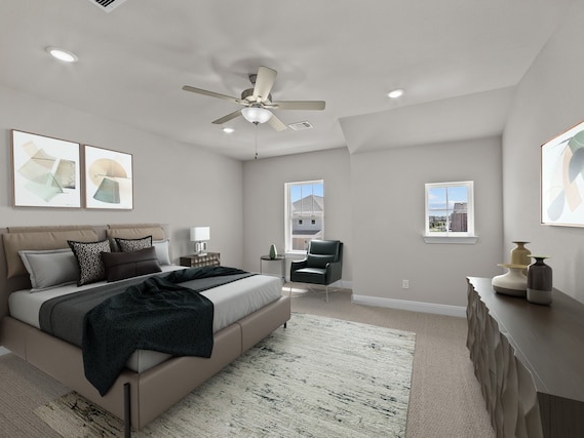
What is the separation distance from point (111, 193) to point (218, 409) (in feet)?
10.2

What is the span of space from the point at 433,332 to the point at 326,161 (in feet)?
11.1

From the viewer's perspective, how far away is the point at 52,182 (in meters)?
3.12

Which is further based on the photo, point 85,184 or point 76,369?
point 85,184

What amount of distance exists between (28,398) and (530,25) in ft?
14.8

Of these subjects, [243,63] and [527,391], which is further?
[243,63]

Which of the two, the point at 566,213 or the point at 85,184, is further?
the point at 85,184

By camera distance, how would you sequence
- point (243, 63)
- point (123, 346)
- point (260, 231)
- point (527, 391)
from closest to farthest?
point (527, 391), point (123, 346), point (243, 63), point (260, 231)

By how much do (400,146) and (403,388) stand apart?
3148 mm

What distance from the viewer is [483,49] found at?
208cm

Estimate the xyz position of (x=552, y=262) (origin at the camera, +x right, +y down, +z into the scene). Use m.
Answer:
(1.93, 0.32, 1.91)

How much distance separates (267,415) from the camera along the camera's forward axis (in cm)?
184

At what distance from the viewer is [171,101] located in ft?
10.2

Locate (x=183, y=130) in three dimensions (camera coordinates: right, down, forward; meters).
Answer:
(-1.63, -1.33, 4.09)

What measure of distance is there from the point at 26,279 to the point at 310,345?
3015 millimetres

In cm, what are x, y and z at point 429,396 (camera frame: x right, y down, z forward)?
(105, 135, 200)

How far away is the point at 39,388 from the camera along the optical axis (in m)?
2.19

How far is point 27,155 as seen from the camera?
9.60ft

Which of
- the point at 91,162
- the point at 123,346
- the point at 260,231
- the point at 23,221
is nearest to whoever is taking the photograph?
the point at 123,346

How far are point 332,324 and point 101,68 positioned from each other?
3.60 meters

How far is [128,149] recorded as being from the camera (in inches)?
153

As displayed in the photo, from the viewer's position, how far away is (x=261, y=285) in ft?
9.29

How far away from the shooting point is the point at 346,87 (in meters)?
2.74
